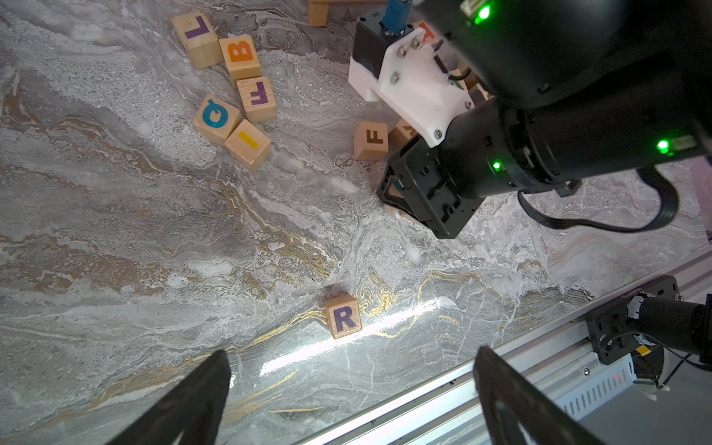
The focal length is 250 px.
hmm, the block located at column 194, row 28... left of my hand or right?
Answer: left
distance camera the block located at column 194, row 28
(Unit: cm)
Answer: 22.4
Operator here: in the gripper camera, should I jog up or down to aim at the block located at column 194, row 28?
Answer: up
